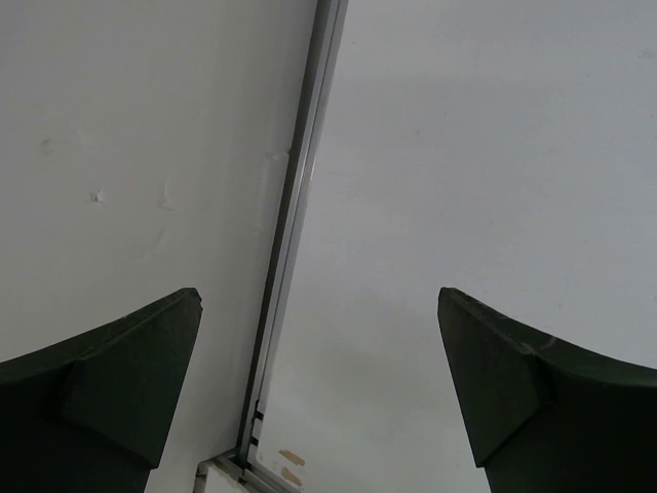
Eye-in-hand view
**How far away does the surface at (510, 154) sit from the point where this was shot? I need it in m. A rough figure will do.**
0.29 metres.

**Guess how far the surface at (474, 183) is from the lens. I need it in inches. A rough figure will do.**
12 inches.

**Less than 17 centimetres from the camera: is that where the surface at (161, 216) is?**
No.

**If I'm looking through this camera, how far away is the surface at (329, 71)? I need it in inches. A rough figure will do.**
16 inches.

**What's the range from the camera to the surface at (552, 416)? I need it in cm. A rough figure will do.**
7 centimetres.

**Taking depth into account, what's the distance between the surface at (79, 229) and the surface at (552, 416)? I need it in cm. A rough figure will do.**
34 centimetres.

